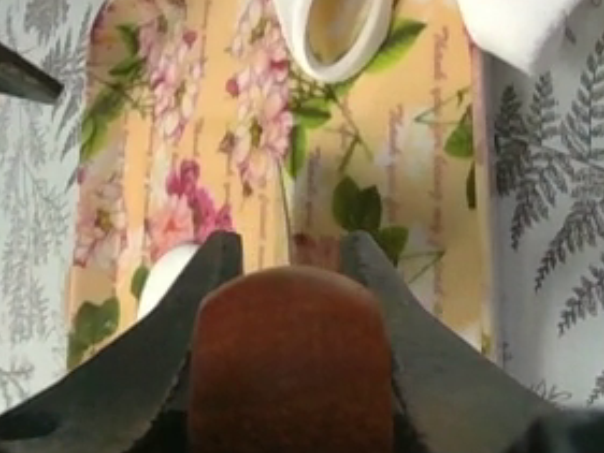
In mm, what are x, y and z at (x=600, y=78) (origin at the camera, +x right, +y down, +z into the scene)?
(74, -37, 229)

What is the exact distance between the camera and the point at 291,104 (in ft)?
1.024

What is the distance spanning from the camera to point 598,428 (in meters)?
0.042

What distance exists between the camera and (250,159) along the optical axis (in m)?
0.327

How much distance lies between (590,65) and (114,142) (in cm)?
22.6

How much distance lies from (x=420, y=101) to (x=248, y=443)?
0.187 meters

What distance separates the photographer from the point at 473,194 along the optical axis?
0.251 meters

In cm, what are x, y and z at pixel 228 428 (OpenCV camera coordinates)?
(-0.7, 2.0, 9.5)

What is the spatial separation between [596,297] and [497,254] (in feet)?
0.098

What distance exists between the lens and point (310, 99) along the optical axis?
305 mm

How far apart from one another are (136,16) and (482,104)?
0.673ft

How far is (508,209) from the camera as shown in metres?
0.247

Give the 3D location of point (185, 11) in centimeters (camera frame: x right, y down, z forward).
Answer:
(-4.7, -8.8, 37.2)

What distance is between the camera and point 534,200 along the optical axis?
24.1 cm

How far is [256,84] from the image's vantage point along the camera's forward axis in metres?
0.329

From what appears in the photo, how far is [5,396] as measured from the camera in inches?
18.34
